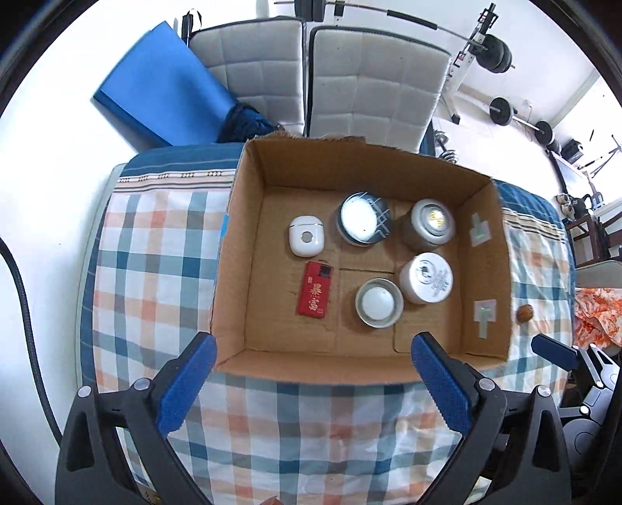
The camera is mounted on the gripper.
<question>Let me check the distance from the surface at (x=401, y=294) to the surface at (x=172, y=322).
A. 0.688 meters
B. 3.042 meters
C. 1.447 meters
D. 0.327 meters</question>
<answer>D</answer>
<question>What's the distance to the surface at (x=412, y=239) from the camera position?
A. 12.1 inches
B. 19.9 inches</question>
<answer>A</answer>
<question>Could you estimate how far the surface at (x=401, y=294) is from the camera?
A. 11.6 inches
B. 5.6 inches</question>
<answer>A</answer>
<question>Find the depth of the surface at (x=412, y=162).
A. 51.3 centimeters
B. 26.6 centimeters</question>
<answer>B</answer>
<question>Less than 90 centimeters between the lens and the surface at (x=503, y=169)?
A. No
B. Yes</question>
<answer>A</answer>
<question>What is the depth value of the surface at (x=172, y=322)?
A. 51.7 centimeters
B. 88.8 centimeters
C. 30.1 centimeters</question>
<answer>C</answer>
